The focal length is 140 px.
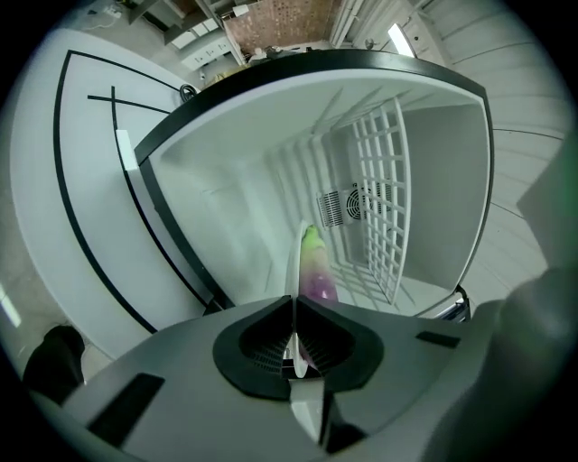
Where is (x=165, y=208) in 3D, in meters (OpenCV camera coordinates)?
(-0.143, -0.024, 0.123)

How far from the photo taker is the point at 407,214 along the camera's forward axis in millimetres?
145

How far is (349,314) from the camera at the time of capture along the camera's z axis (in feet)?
0.227

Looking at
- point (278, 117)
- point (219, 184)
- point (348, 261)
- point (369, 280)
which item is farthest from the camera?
point (348, 261)

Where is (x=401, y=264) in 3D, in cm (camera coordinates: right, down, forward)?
(17.8, 5.6, 18.1)

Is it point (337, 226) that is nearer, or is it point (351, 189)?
point (351, 189)

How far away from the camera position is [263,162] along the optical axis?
10.85 inches

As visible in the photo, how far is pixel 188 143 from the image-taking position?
0.092 meters

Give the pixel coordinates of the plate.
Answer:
(291, 263)

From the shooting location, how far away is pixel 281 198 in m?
0.312

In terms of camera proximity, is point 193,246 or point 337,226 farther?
point 337,226

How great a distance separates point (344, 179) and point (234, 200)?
23.9cm

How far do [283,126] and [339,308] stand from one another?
0.647ft

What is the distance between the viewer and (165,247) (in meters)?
0.134

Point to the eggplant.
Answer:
(315, 272)

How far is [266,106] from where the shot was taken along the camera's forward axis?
0.088 m

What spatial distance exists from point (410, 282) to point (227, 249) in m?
0.394

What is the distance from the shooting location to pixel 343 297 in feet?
0.976

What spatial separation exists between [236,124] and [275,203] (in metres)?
0.221
